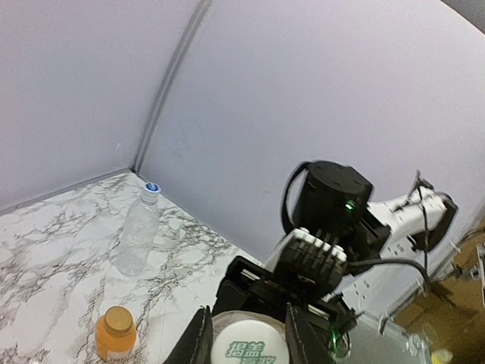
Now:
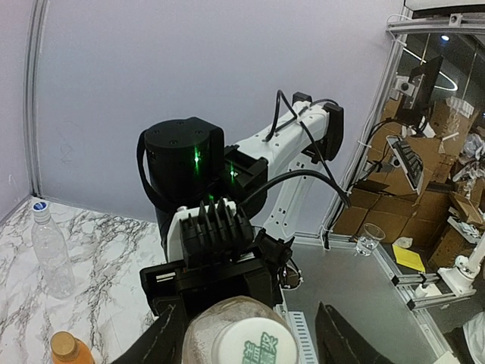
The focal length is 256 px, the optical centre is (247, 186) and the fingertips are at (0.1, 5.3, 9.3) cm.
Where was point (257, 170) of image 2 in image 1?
[382, 234]
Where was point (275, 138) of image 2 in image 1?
[400, 212]
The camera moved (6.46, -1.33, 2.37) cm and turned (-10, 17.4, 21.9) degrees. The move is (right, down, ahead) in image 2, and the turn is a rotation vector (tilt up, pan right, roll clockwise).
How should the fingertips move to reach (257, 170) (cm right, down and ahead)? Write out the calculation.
Same point in image 1: (382, 234)
Lens distortion: too large to triangulate
Depth ≈ 28.9 cm
Right of the camera = (x − centre x) × depth / focal length = (257 − 247) × 28.9 / 256 = 1.1 cm
Down from the camera = (y − centre y) × depth / focal length = (170 − 186) × 28.9 / 256 = -1.8 cm
Offset = (right, down, depth) − fingertips = (1.1, -1.8, 28.9) − (0.1, 5.3, 9.3) = (1.0, -7.1, 19.6) cm
Between the fingers? no
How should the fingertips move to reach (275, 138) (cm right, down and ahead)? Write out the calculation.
Same point in image 1: (400, 212)
Lens distortion: too large to triangulate
Depth ≈ 33.3 cm
Right of the camera ≈ 3.7 cm
Down from the camera ≈ -6.4 cm
Offset = (right, down, depth) − fingertips = (3.7, -6.4, 33.3) − (0.1, 5.3, 9.3) = (3.6, -11.7, 24.0) cm
Between the fingers? no
